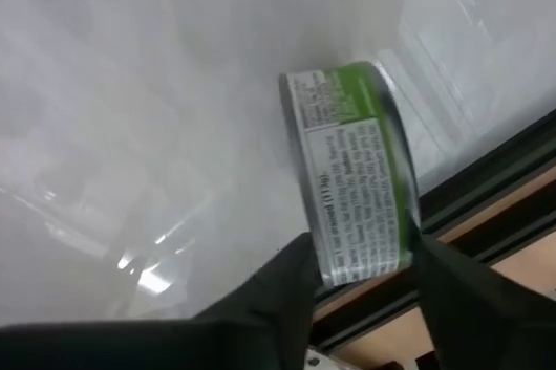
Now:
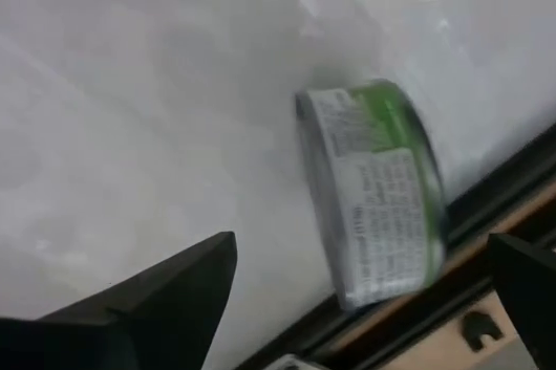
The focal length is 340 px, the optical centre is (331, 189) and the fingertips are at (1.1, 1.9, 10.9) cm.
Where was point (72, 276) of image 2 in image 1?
[77, 231]
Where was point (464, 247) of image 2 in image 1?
[437, 235]
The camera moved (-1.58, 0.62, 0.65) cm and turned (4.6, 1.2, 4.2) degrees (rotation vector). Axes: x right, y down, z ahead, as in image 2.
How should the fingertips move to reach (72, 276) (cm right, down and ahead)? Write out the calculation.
In image 1: (77, 231)
Lens distortion: small
Corrected for the turn = (77, 231) rotated by (-4.6, -1.2, -4.2) degrees = (67, 279)
Shift in x = 67 - 72 = -5 px, too small to triangulate
Estimated depth ≈ 18.5 cm
Right of the camera = (x - centre x) · depth / focal length = (72 - 331) · 18.5 / 340 = -14.1 cm
Down from the camera = (y - centre y) · depth / focal length = (276 - 189) · 18.5 / 340 = 4.7 cm
Offset = (right, down, depth) - fingertips = (-14.1, 4.7, 18.5) - (1.1, 1.9, 10.9) = (-15.2, 2.8, 7.6) cm
Between the fingers? no
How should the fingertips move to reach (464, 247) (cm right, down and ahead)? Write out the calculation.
In image 1: (437, 235)
Lens distortion: small
Corrected for the turn = (437, 235) rotated by (-4.6, -1.2, -4.2) degrees = (435, 255)
Shift in x = 435 - 464 = -29 px
Pixels from centre = 435 - 331 = 104 px
Depth = (focal length · move right - pixels from centre · move ahead) / shift = (340 · (-1.58) - 104 · 0.65) / (-29) = (-537.2 - 67.6) / (-29) = -604.8 / (-29) = 20.9 cm
Right of the camera = (x - centre x) · depth / focal length = (464 - 331) · 20.9 / 340 = 8.2 cm
Down from the camera = (y - centre y) · depth / focal length = (247 - 189) · 20.9 / 340 = 3.6 cm
Offset = (right, down, depth) - fingertips = (8.2, 3.6, 20.9) - (1.1, 1.9, 10.9) = (7.1, 1.7, 10.0) cm
Between the fingers? no
